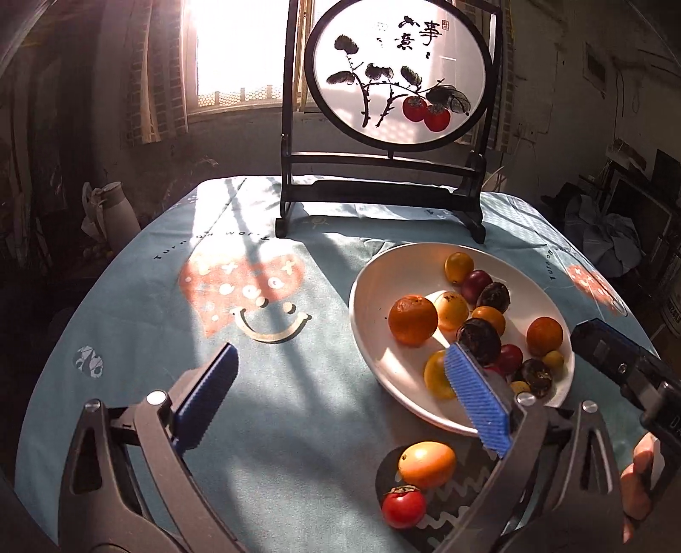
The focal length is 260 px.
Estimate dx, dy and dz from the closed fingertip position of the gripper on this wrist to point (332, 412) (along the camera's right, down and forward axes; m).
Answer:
(-0.006, 0.078, 0.055)

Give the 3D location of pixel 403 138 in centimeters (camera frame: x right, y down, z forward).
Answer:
(10.3, -21.8, 38.5)

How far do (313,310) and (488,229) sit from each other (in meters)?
0.391

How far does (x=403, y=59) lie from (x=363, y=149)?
0.672m

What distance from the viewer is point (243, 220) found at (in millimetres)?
418

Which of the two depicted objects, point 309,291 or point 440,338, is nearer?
point 440,338

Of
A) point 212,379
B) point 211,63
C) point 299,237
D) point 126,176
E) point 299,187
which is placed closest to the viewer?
point 212,379

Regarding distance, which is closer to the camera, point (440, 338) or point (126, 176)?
point (440, 338)

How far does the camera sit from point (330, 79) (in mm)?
343

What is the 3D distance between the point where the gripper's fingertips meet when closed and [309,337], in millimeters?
121

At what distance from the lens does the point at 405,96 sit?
1.125 ft

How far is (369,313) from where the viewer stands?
254 millimetres

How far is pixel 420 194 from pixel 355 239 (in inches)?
6.68

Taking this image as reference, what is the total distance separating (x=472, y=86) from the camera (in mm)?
305

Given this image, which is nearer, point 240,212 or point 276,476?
point 276,476

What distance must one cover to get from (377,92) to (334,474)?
47.9 centimetres

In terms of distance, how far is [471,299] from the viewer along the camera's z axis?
0.276 m

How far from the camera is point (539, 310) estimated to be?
258 mm

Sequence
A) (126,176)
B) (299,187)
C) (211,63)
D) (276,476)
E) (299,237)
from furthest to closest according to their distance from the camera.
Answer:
(126,176) → (211,63) → (299,187) → (299,237) → (276,476)

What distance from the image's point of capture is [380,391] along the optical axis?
0.655 ft

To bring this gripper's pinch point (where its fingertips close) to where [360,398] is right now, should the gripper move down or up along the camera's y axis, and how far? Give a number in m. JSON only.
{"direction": "down", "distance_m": 0.070}

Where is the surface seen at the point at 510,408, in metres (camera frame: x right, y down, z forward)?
(0.055, 0.045, 0.063)

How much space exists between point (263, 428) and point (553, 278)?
18.06 inches

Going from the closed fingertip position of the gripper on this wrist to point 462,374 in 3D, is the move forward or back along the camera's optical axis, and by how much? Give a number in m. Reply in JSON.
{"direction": "back", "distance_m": 0.037}

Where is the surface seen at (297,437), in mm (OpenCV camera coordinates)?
(-33, 125, 166)

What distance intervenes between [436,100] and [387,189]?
182 millimetres

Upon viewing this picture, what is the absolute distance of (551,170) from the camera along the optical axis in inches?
37.98
